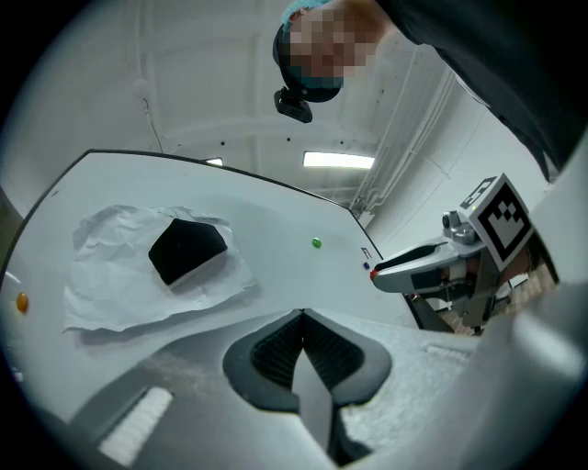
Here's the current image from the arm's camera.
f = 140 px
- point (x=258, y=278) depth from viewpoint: 0.24 meters.
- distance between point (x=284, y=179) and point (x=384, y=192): 2.24 meters.
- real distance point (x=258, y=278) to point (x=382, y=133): 3.65 meters.
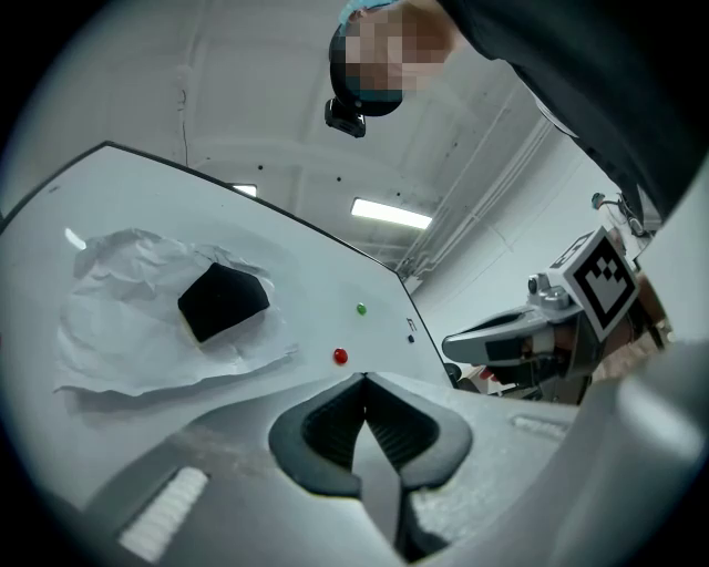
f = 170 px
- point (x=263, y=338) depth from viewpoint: 0.21 meters.
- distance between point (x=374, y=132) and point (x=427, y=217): 1.41 meters.
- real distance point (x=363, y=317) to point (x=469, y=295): 3.30 meters.
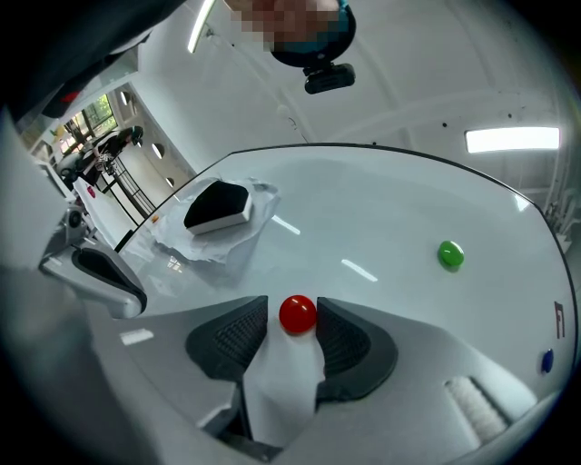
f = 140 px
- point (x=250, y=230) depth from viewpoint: 0.18 meters.
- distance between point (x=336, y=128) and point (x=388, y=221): 2.49 meters.
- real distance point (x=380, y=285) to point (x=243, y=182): 0.30 meters.
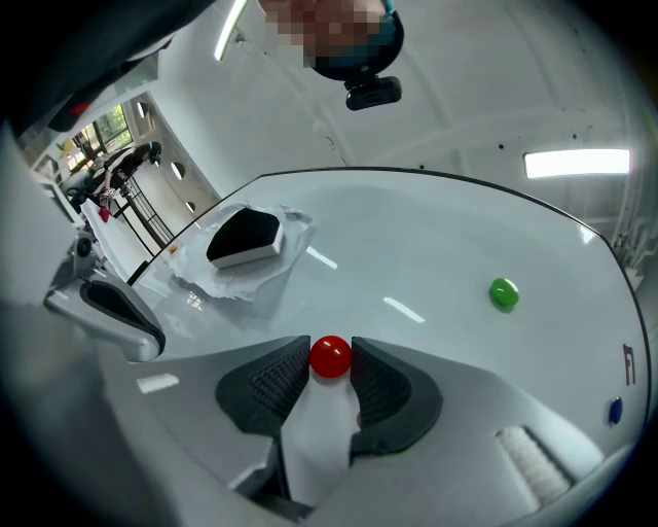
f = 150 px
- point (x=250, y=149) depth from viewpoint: 1.96 meters.
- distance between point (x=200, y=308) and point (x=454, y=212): 0.38 meters.
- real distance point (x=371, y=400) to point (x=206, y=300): 0.22 meters.
